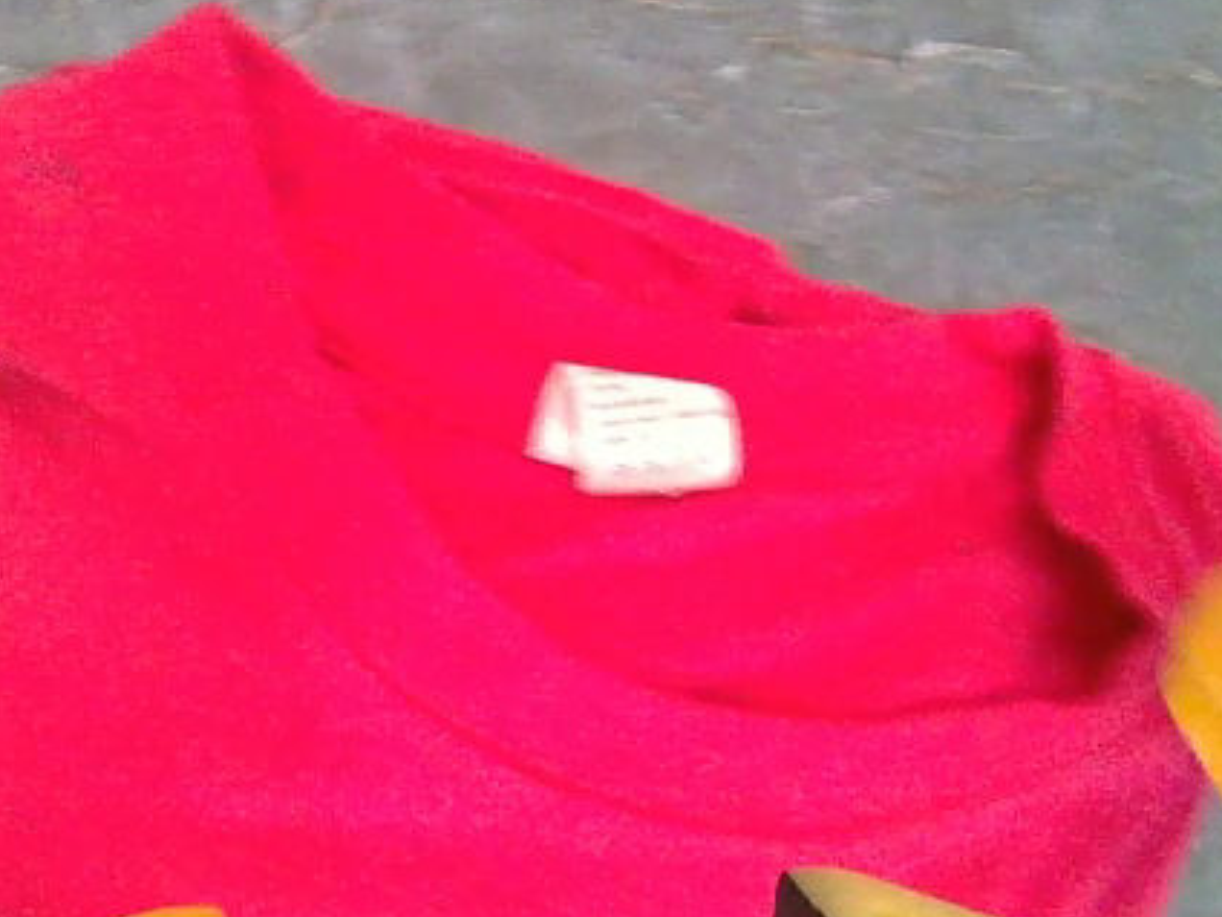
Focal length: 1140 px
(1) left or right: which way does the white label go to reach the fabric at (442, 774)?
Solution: left
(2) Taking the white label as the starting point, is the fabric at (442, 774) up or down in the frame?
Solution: down
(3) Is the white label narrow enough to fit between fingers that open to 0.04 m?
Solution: yes
